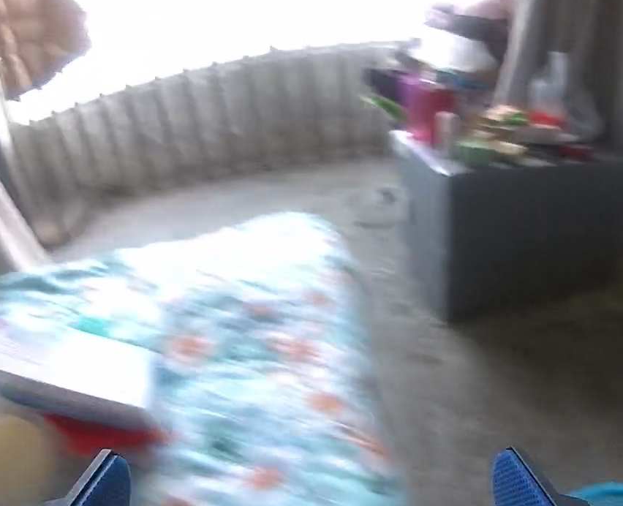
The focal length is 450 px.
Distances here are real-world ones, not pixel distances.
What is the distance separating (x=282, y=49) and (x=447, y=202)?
145.4 cm

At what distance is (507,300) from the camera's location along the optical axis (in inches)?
42.80

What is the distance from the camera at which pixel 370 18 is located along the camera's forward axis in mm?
1951

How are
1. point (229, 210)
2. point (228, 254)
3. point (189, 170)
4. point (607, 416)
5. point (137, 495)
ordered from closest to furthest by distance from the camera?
1. point (137, 495)
2. point (228, 254)
3. point (607, 416)
4. point (229, 210)
5. point (189, 170)

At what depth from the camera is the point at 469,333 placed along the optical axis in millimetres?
1052

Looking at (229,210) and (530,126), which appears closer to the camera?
(530,126)

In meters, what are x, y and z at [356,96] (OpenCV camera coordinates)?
(0.219, -0.792, 2.146)

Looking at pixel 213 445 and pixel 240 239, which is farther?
pixel 240 239

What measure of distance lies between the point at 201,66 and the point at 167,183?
2.147ft

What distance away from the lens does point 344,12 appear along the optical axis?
1.931 meters

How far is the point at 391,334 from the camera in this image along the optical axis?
1095 millimetres

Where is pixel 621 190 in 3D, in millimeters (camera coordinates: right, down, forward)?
(805, -202, 971)

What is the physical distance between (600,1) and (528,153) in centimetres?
59.5

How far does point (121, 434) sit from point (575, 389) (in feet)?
3.065

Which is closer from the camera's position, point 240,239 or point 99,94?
point 240,239

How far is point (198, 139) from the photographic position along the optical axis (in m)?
2.207

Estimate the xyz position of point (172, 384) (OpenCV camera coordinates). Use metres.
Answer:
(-0.120, 0.109, 0.356)

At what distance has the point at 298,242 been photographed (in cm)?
52.7

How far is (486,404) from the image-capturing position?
85.9 cm

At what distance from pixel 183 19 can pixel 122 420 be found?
2.088m

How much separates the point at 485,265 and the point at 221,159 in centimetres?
161.0

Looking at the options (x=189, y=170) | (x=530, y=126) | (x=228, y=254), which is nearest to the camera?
(x=228, y=254)

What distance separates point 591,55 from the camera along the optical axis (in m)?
1.032
